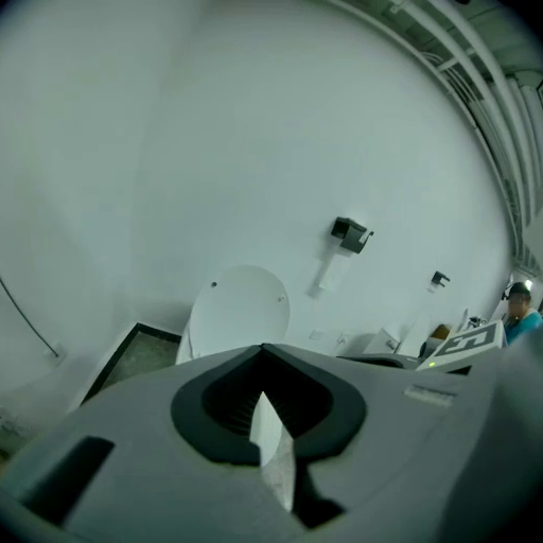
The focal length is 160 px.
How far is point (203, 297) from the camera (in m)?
0.527
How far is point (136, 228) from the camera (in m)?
0.705
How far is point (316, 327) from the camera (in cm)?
100.0
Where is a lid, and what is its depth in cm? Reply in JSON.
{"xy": [240, 309], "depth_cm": 56.2}
